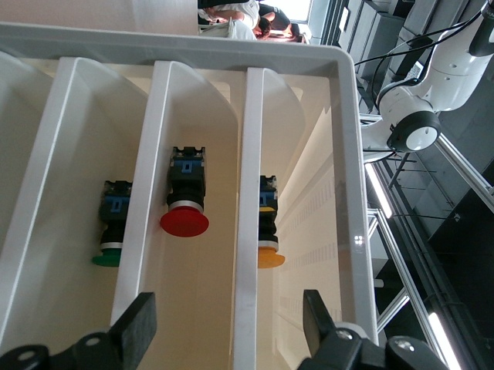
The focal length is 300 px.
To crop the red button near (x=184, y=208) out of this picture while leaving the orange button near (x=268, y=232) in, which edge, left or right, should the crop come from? left
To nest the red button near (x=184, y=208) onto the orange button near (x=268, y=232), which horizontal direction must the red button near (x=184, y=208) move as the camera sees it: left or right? right
